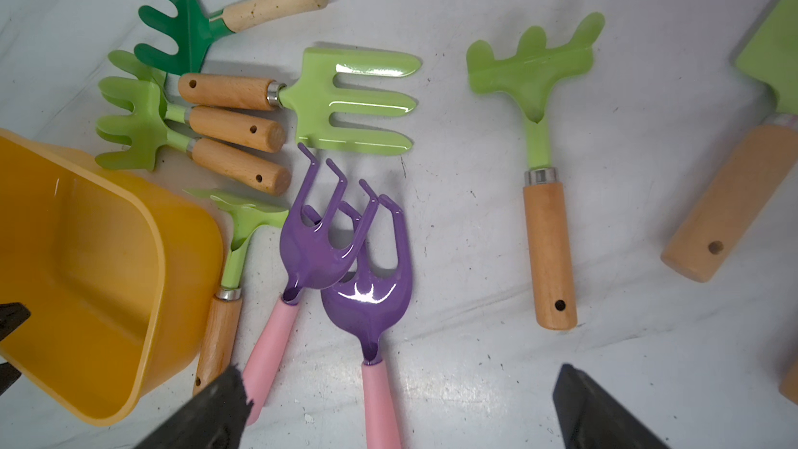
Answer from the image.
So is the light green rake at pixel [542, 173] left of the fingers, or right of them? Right, as far as I can tell.
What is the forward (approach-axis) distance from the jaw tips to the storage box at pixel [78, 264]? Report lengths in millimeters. 201 mm more.
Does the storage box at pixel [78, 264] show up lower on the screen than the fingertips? No.
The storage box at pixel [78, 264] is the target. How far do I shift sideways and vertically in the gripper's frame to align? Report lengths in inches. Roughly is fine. The in-plane displacement from the gripper axis to the storage box at pixel [78, 264] amounts to 13 in left and 4 in down.
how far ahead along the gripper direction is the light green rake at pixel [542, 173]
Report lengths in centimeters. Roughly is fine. The light green rake at pixel [542, 173] is 12 cm ahead.
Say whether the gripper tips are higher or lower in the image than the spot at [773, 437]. The gripper tips are higher in the image.
